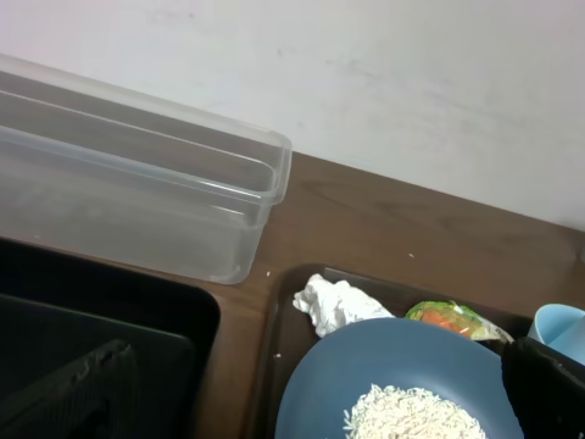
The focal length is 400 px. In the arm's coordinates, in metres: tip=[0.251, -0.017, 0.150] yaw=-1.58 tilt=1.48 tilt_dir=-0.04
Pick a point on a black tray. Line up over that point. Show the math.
Black tray: at (29, 304)
Where the gripper would land: below the picture
Offset right in the picture ~ -0.152 m
Offset up in the picture ~ 0.131 m
Picture right, in the arm's axes = (cos(yaw), sin(yaw)) = (cos(-1.58), sin(-1.58)) = (-0.009, -1.000)
Picture up, in the arm's axes = (-sin(yaw), cos(yaw)) = (1.000, -0.009)
Move = offset right * picture right + offset up * picture up = -0.152 * (-0.009, -1.000) + 0.131 * (1.000, -0.009) = (0.132, 0.151) m
New position = tip + move = (0.251, -0.017) + (0.132, 0.151) = (0.383, 0.134) m
Distance to move = sqrt(0.132**2 + 0.151**2) = 0.201 m
Lined up before the move (within 0.02 m)? 0.201 >= 0.02, so no
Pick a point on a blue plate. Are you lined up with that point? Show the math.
Blue plate: at (401, 353)
Where the gripper would land: below the picture
Offset right in the picture ~ 0.101 m
Offset up in the picture ~ 0.126 m
Picture right, in the arm's axes = (cos(yaw), sin(yaw)) = (cos(-1.58), sin(-1.58)) = (-0.009, -1.000)
Picture up, in the arm's axes = (-sin(yaw), cos(yaw)) = (1.000, -0.009)
Move = offset right * picture right + offset up * picture up = 0.101 * (-0.009, -1.000) + 0.126 * (1.000, -0.009) = (0.125, -0.102) m
New position = tip + move = (0.251, -0.017) + (0.125, -0.102) = (0.376, -0.119) m
Distance to move = sqrt(0.125**2 + (-0.102)**2) = 0.161 m
Lined up (within 0.02 m)? 0.161 >= 0.02, so no
